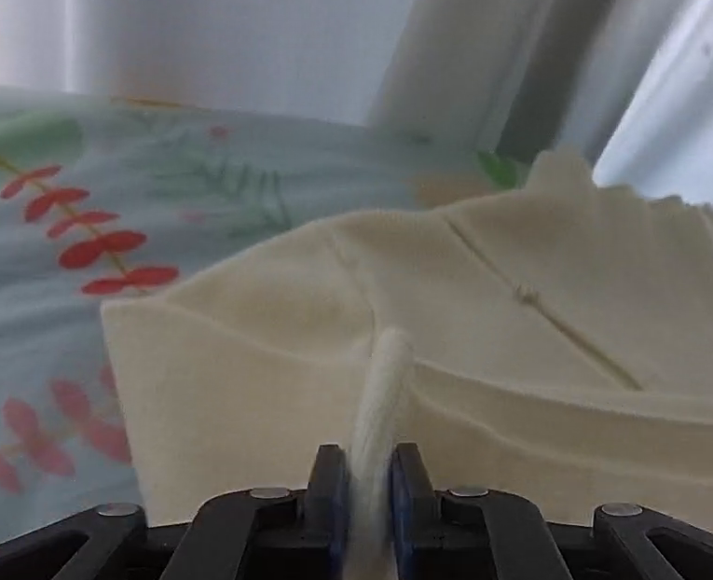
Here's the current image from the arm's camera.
The surface at (313, 402) appears at a camera distance of 19.7 cm.
In camera coordinates, the surface at (289, 518) has a depth of 10.0 cm.
The scene depth at the surface at (79, 128) is 29.0 cm.
From the camera's viewpoint, the farther of the surface at (20, 76) and the surface at (162, 283) is the surface at (20, 76).
Of the surface at (247, 444) and the surface at (171, 142), the camera is closer to the surface at (247, 444).
